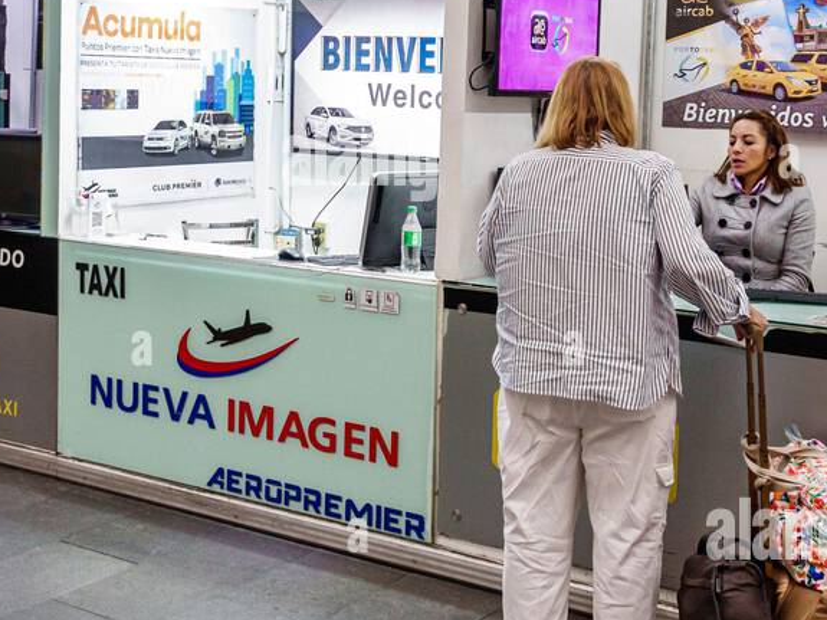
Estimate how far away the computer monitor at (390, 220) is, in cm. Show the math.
Edges: (396, 172), (396, 268)
Real size: about 31.2 cm
Size in the image = 268 - 172 = 96 px
Focal length: about 1350 px
Distance = focal length * real size / size in the image = 1350 * 31.2 / 96 = 438.8 cm
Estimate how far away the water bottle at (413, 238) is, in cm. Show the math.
Edges: (412, 204), (411, 272)
Real size: about 21.3 cm
Size in the image = sqrt((412 - 411)^2 + (272 - 204)^2) = 68 px
Distance = focal length * real size / size in the image = 1350 * 21.3 / 68 = 422.9 cm
